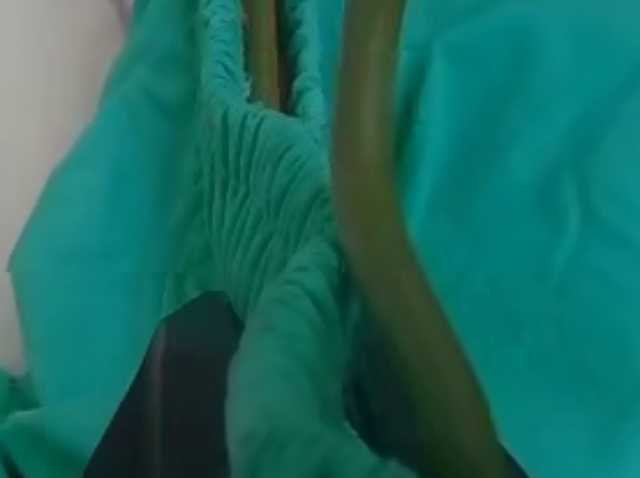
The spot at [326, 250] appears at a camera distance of 7 centimetres.
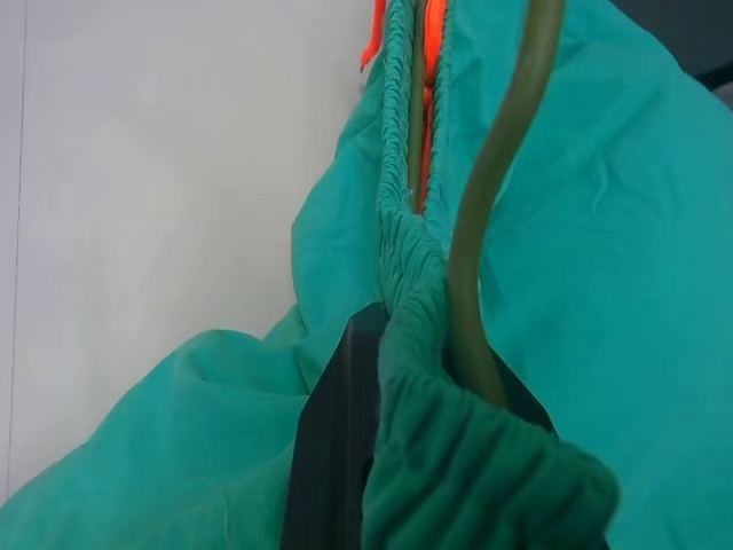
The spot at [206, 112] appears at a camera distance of 28 centimetres.
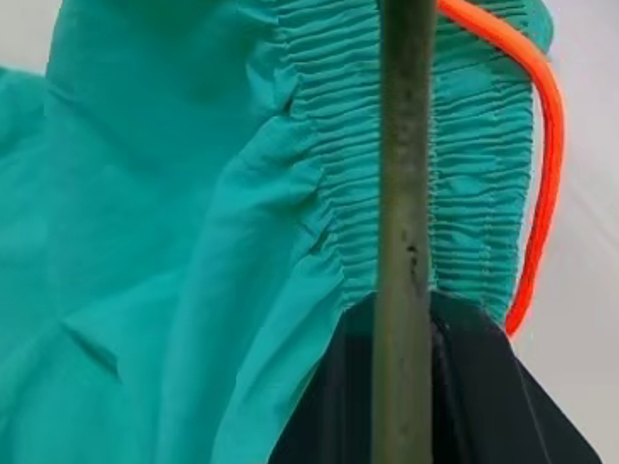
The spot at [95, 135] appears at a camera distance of 16 centimetres.
